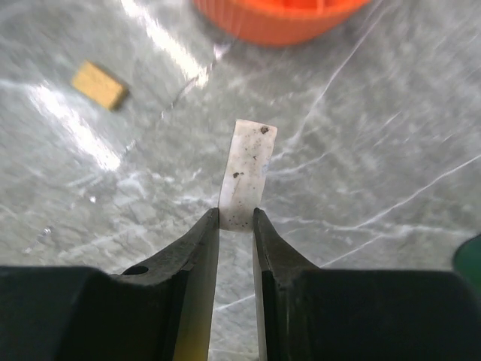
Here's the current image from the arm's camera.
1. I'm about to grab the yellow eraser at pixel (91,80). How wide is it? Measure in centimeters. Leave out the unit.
2.1
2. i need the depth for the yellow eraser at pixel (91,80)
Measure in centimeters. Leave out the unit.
21.7
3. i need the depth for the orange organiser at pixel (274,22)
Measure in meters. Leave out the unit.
0.157
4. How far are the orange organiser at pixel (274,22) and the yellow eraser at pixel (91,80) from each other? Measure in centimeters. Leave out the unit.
14.3
